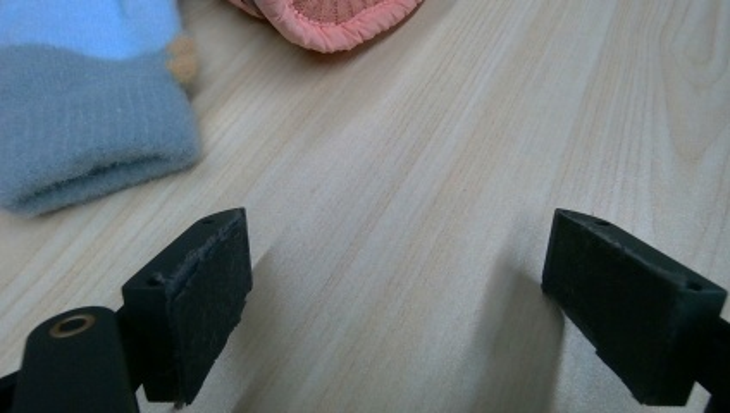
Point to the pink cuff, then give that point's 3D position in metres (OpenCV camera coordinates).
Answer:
[331, 18], at (-0.011, -0.064, 0.126)

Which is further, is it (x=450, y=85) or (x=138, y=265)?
(x=450, y=85)

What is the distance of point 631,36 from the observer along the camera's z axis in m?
0.15

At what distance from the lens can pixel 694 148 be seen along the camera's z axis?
0.12 meters

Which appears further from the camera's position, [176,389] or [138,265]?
[138,265]

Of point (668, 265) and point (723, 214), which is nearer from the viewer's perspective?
point (668, 265)

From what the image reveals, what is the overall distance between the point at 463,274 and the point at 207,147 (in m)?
0.09

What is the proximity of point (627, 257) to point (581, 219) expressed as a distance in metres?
0.01

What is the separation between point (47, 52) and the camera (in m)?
0.12

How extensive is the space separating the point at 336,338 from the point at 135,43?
123mm

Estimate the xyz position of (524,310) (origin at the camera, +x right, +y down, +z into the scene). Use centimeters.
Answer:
(4.3, 2.8, 9.9)

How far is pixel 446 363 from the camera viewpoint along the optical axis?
0.305 feet

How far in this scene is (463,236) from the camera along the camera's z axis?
0.358ft

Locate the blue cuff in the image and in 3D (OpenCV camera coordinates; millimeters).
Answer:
(86, 129), at (-80, -22, 107)

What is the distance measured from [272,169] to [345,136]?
0.03m

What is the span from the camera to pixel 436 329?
97 millimetres

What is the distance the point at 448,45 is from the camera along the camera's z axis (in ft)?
0.49

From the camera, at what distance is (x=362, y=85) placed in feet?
0.45

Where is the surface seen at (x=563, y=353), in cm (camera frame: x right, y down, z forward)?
(5.1, 3.8, 9.4)
